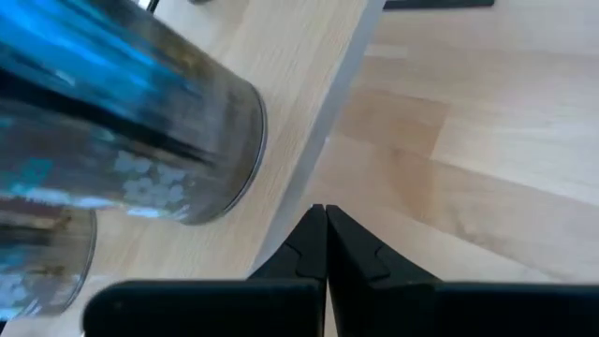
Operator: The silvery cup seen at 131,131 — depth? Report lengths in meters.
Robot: 0.086 m
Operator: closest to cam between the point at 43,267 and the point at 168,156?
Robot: The point at 168,156
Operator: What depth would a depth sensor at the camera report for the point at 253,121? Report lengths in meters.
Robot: 0.122 m
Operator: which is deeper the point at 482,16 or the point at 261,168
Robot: The point at 482,16
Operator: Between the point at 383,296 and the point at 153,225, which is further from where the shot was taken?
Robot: The point at 153,225
